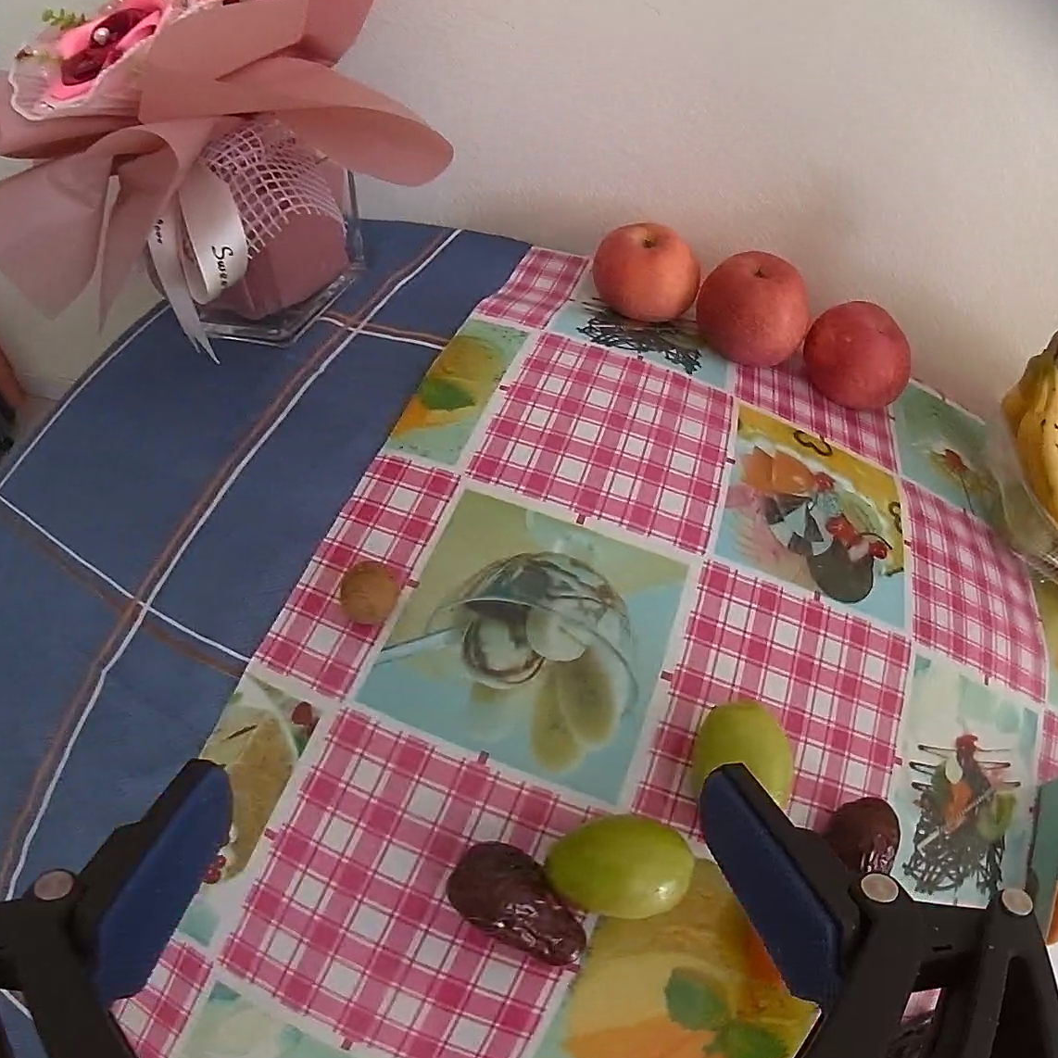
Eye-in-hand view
[request] Would shifting the green fruit near (x=628, y=867) to the left, in the camera's view, reduce its clearance from the small brown fruit near (x=366, y=591)?
A: yes
B: no
[reply] A
[request] If a tool must reach the small brown fruit near (x=366, y=591) from the side not facing the green fruit near (x=628, y=867), is that left or right, from the camera's view?
A: right
B: left
[reply] B
[request] Suppose the wrist-camera picture is spun 180 degrees. Of the green fruit near (x=628, y=867) or the small brown fruit near (x=366, y=591), which ends up closer to the image's top?
A: the green fruit
B: the small brown fruit
[reply] A
[request] In OpenGL-style texture coordinates with v = 0 at the bottom of the image, which has the greater v, the small brown fruit near (x=366, y=591) or the dark date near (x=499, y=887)?
A: the small brown fruit
B: the dark date
[reply] A
